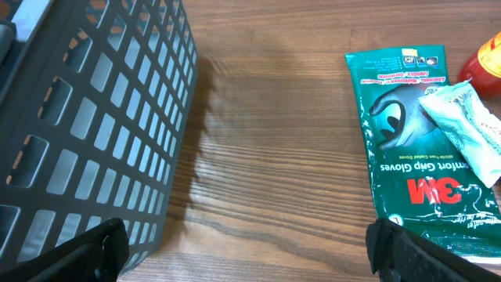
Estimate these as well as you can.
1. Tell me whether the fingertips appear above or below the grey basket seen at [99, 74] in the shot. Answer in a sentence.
The fingertips appear below the grey basket seen at [99, 74] in the shot.
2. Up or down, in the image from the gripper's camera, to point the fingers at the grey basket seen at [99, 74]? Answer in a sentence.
In the gripper's camera frame, the direction toward the grey basket seen at [99, 74] is up.
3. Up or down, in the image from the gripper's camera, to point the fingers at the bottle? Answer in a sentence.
In the gripper's camera frame, the direction toward the bottle is up.
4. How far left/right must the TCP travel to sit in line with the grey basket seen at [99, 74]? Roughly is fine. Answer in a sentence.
The left-right offset of the grey basket seen at [99, 74] with respect to the end effector is 4 inches to the left.
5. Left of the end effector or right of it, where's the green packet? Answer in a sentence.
Aligning the TCP with the green packet requires a shift to the right.
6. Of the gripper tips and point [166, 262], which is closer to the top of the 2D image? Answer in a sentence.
The gripper tips are nearer the top of the 2D image than point [166, 262].
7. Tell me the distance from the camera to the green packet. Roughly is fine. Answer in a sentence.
Seen from the camera, the green packet lies at a depth of 12 inches.
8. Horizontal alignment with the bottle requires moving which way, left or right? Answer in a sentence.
The side of the gripper that the bottle is on is the right.
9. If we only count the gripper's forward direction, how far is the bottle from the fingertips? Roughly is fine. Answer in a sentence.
The gripper's remaining advance to be level with the bottle is 10 inches.
